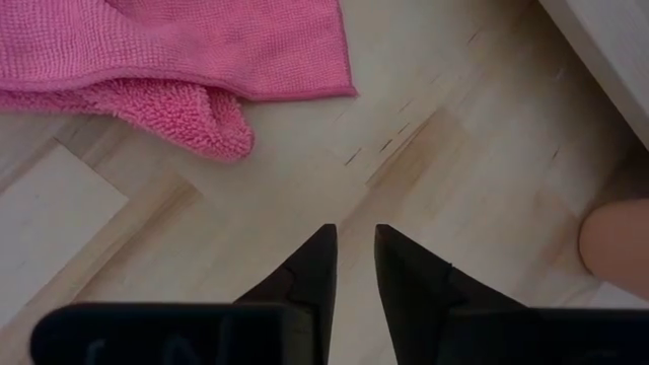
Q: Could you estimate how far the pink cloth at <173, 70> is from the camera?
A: Around 13.6 centimetres.
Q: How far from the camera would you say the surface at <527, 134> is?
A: Around 22.1 centimetres.
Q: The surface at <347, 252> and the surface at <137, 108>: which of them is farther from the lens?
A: The surface at <347, 252>.
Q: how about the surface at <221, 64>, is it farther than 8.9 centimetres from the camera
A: Yep.
